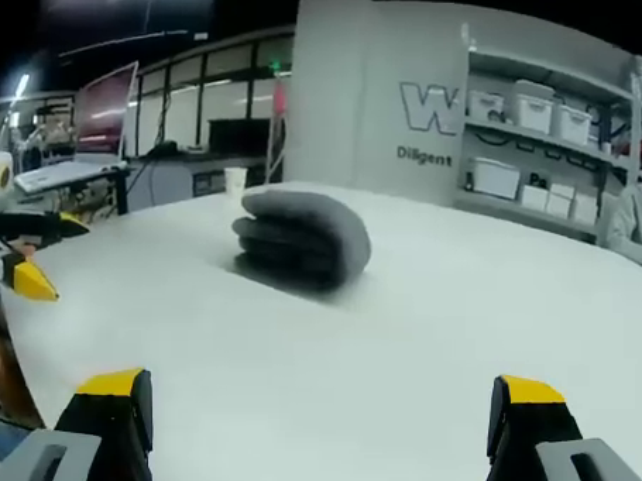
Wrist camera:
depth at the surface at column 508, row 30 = 1.9m
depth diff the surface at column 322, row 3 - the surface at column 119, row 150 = 1.8m
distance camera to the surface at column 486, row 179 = 2.1m
